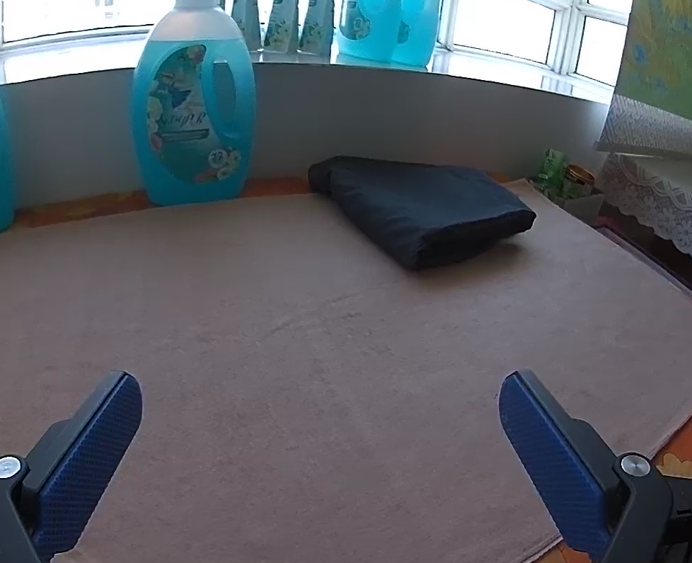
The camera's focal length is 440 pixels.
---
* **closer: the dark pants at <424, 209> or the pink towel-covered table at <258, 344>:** The pink towel-covered table
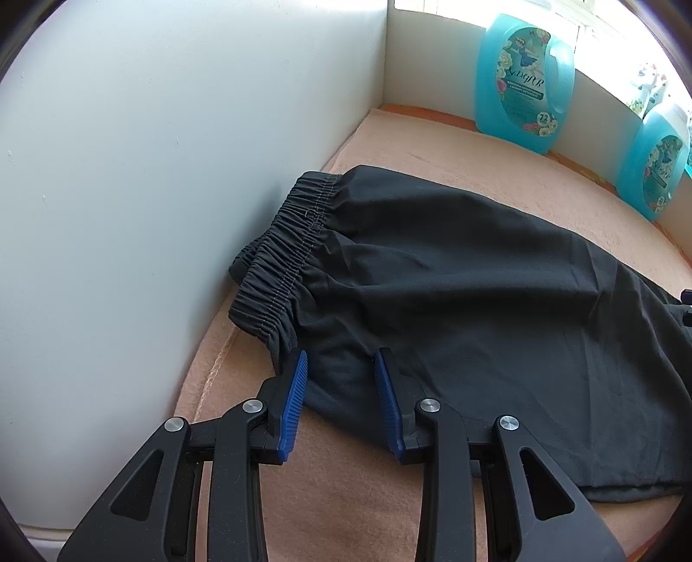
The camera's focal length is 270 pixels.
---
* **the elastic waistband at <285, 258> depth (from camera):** 0.137 m
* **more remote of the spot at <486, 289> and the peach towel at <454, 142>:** The peach towel at <454, 142>
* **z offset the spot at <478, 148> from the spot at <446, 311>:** 0.163 m
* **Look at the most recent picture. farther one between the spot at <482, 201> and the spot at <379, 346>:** The spot at <482, 201>
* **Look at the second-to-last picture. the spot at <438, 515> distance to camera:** 0.247 m
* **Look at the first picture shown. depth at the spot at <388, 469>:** 0.276 m
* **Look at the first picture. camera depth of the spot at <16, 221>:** 0.481 m
